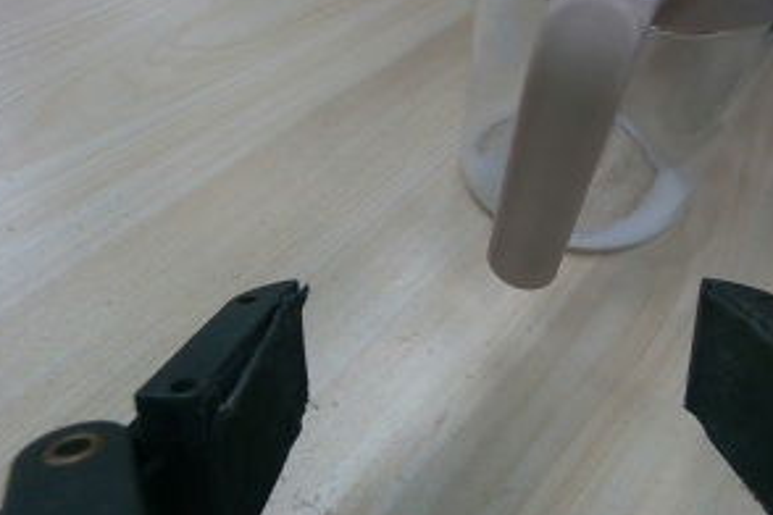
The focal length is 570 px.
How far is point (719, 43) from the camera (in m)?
0.123
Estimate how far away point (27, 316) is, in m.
0.149
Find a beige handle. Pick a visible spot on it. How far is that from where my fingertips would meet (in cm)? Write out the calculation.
Where the fingertips would meet: pixel (504, 311), depth ≈ 11.4 cm
Beige handle: pixel (595, 17), depth ≈ 9.8 cm
Forward = object depth − fingertip depth = 9.8 − 11.4 = -1.6 cm
Right of the fingertips ≈ 1.5 cm
Down from the fingertips ≈ -5.2 cm
Distance = √(forward² + right² + down²) = √((-1.6)² + 1.5² + (-5.2)²) = 5.6 cm
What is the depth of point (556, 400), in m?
0.149
